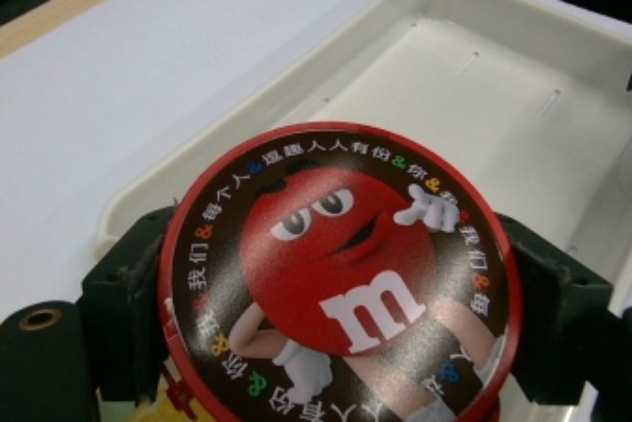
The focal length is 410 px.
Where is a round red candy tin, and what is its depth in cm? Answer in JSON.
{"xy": [340, 302], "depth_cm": 7.3}
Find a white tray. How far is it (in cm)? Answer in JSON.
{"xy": [469, 68], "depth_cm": 30.5}
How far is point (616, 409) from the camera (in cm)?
6.4
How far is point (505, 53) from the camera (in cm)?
31.4
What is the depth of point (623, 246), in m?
0.196
